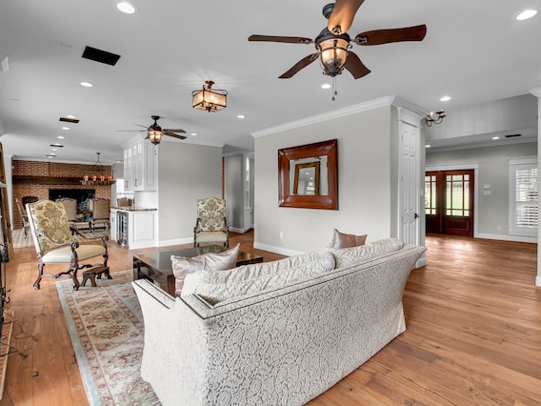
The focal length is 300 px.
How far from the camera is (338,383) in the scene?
186cm

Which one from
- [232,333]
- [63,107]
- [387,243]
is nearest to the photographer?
[232,333]

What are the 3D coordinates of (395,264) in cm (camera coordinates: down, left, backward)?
(43, -88, -205)

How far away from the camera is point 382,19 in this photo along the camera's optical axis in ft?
7.43

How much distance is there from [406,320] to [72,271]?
384cm

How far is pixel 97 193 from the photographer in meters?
11.8

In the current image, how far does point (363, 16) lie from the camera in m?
2.24

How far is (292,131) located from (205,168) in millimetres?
2893

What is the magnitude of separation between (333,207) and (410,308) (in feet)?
6.73

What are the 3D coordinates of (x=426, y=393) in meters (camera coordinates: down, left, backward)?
(1.15, -0.94, -1.76)

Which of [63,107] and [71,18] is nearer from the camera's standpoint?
[71,18]

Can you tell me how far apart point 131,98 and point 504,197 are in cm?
856

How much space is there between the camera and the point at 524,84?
353 cm

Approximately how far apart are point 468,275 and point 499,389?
2872 mm

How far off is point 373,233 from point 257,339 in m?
3.35

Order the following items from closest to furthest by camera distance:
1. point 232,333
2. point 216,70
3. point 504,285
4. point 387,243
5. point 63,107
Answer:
point 232,333
point 387,243
point 216,70
point 504,285
point 63,107

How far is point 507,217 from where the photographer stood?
7.28 meters

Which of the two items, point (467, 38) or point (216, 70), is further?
point (216, 70)

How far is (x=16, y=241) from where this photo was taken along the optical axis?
745cm

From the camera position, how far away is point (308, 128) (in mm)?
5221

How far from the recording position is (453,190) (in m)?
8.23

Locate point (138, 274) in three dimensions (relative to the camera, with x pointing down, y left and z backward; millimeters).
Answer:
(821, 1502, -3431)
